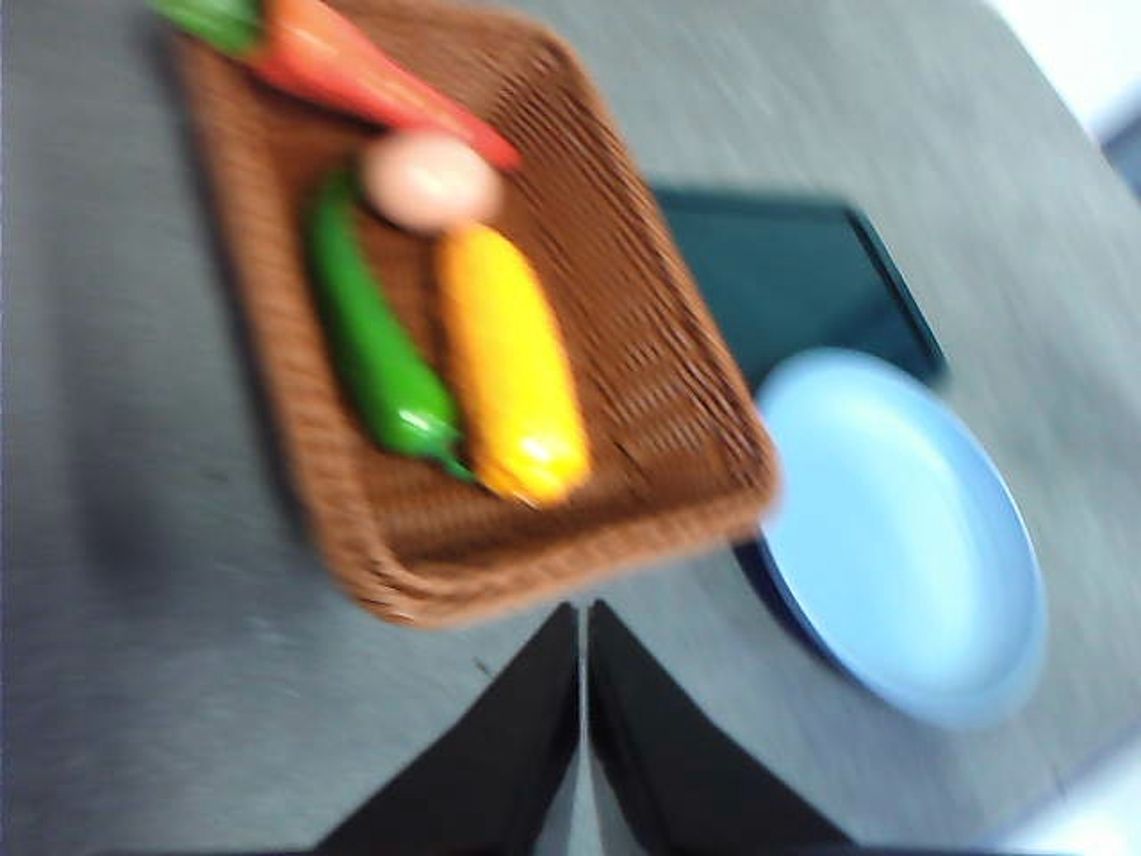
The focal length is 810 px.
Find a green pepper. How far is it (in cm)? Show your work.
Position in the image: (375, 339)
Edges: (312, 206), (429, 460)
Apparent size = √((429 − 312)² + (460 − 206)²) = 280 px
Actual size ≈ 11.8 cm
Distance from the camera = focal length × actual size ÷ apparent size = 810 × 11.8 ÷ 280 = 34.1 cm
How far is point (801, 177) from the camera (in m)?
0.595
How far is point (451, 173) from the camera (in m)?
0.361
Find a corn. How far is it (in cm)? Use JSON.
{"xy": [512, 361], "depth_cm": 31.8}
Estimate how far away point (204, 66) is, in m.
0.308
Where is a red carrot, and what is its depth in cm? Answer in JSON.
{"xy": [364, 68], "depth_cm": 35.0}
